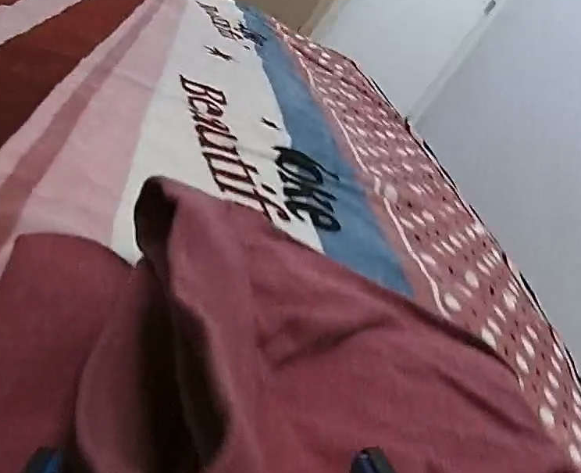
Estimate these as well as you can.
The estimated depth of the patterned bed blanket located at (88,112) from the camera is 12 inches.
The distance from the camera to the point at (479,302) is 17 inches.
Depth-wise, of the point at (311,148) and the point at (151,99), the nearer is the point at (151,99).
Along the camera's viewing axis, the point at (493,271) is 21 inches out.
